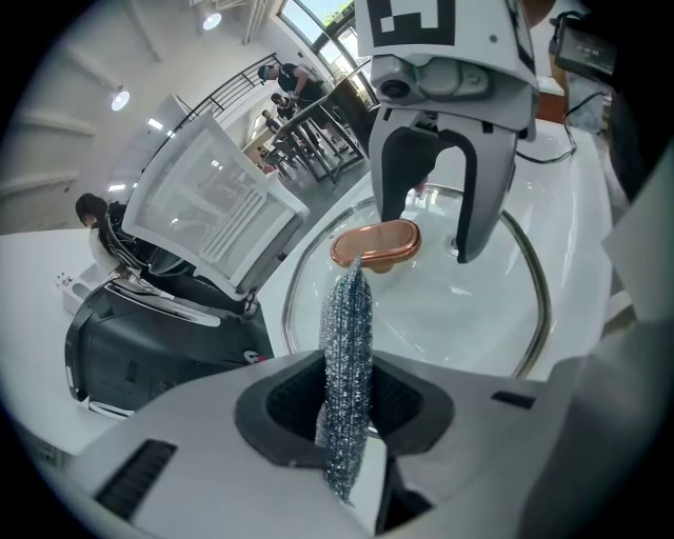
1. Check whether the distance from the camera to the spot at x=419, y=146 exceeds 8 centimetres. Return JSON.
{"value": true}
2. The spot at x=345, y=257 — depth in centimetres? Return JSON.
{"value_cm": 12.3}
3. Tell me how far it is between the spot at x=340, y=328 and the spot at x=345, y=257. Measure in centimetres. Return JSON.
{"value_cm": 6.0}
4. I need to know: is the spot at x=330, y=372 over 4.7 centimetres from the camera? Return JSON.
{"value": true}
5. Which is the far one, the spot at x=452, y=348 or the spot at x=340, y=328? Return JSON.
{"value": "spot at x=452, y=348"}
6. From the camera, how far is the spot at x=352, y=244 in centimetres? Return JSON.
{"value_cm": 12.6}
